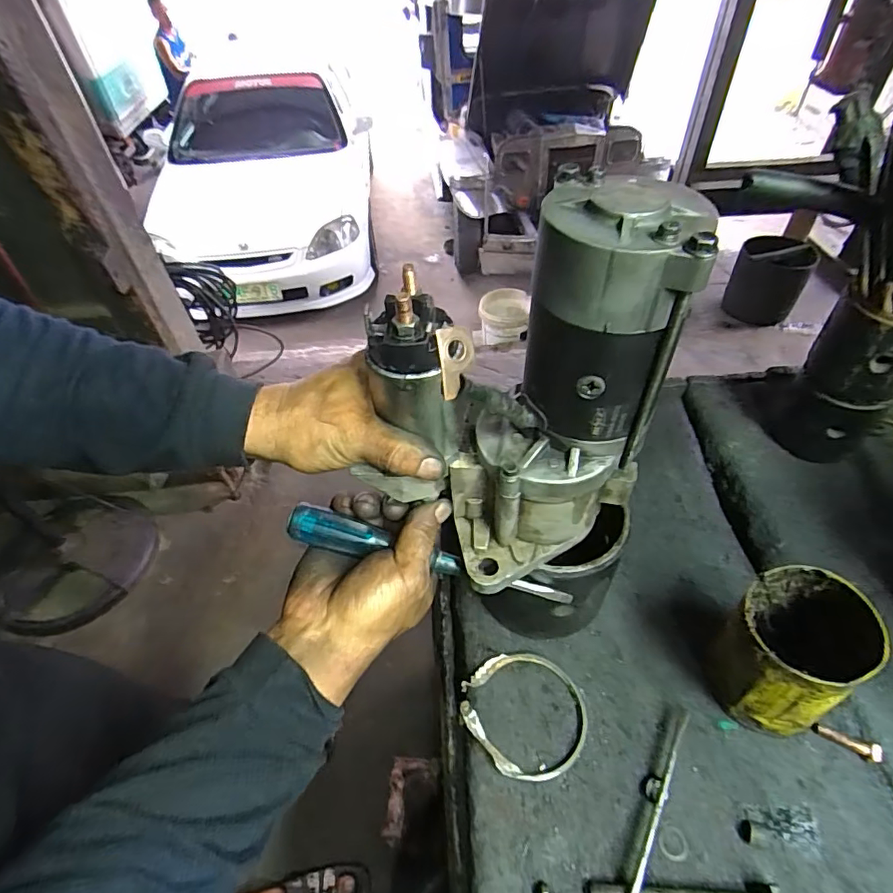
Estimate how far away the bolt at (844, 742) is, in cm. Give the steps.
Opposite edges: (811, 730), (883, 755)
True size ≈ 5.4 cm
Size in the image = √((883 - 811)² + (755 - 730)²) = 76 px
Focal length ≈ 520 px
Distance = focal length · true size / size in the image = 520 · 5.4 / 76 = 36.9 cm
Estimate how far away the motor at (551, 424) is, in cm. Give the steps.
Opposite edges: (629, 175), (476, 593)
True size ≈ 25.4 cm
Size in the image = √((629 - 476)² + (593 - 175)²) = 445 px
Distance = focal length · true size / size in the image = 520 · 25.4 / 445 = 29.7 cm
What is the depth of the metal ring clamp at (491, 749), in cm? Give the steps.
Opposite edges: (523, 653), (523, 782)
True size ≈ 9.9 cm
Size in the image = 782 - 653 = 129 px
Distance = focal length · true size / size in the image = 520 · 9.9 / 129 = 39.9 cm
